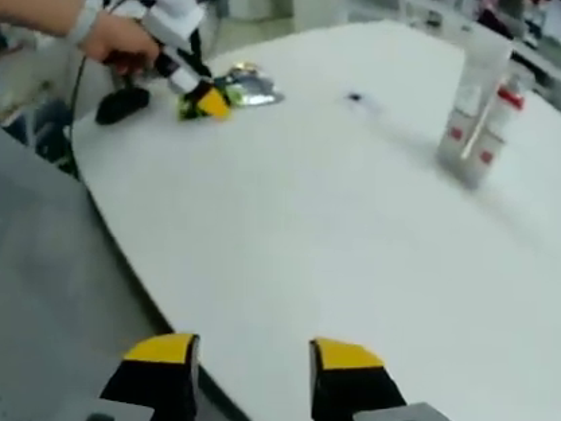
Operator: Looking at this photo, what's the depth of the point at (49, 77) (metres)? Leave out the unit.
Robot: 1.112
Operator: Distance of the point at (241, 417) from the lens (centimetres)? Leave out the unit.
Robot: 16.4
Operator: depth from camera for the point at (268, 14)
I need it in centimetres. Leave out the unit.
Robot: 293.1
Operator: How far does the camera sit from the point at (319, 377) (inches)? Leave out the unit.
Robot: 3.2
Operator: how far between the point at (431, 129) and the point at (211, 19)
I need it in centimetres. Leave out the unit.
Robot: 383.3
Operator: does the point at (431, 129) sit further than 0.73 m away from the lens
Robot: no
